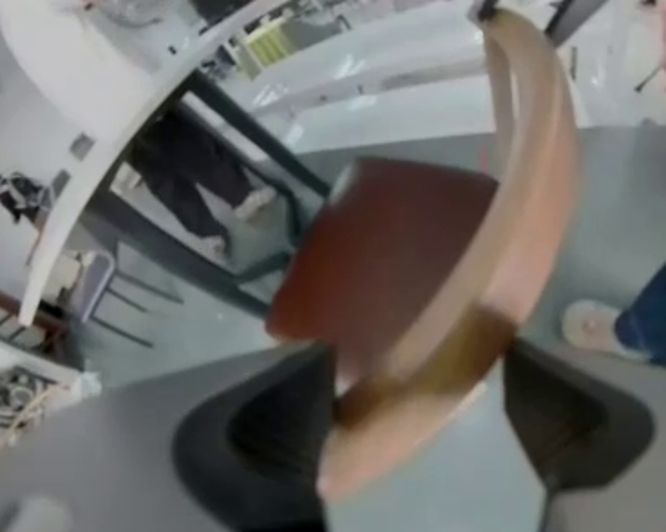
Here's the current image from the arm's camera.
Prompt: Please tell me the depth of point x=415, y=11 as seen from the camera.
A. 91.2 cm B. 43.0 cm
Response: A. 91.2 cm

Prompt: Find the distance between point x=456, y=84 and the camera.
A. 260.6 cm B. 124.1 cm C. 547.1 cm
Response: B. 124.1 cm

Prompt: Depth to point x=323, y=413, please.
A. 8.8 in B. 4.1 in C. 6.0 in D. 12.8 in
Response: B. 4.1 in

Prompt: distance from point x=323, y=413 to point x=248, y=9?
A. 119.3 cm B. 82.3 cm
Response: A. 119.3 cm

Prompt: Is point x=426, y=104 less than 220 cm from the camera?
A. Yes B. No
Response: A. Yes

